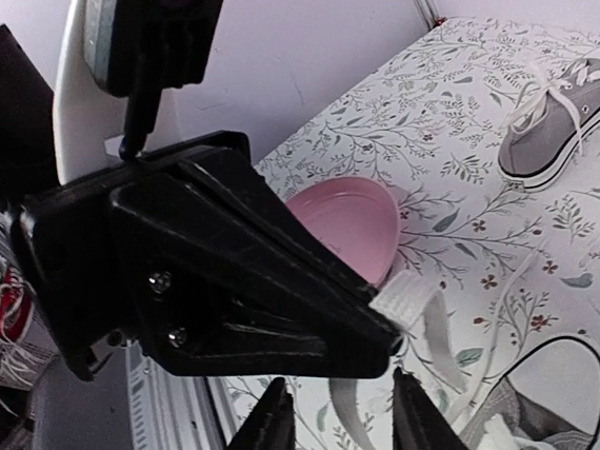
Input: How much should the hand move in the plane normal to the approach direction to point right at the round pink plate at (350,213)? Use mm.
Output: right 14, down 97
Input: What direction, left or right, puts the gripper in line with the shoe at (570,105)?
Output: right
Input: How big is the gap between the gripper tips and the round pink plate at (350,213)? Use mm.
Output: 327
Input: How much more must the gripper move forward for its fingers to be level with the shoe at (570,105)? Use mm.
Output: 236
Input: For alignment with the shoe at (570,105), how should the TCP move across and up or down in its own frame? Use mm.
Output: right 221, up 53
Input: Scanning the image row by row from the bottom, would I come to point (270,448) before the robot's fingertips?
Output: yes
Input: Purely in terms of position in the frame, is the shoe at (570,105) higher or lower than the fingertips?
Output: higher
